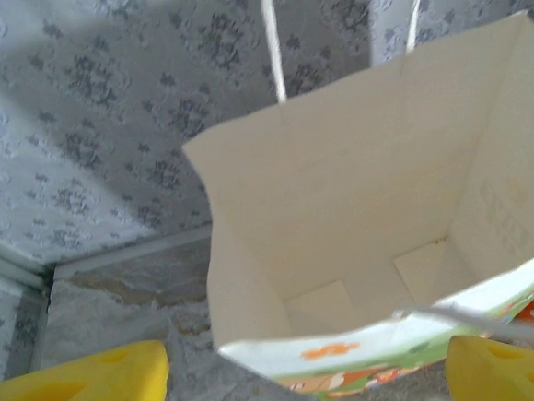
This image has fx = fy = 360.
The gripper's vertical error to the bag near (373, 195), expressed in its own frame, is 3.7 cm down.
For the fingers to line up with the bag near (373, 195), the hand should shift 5.7 cm right.
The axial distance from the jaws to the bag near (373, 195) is 20.9 cm.
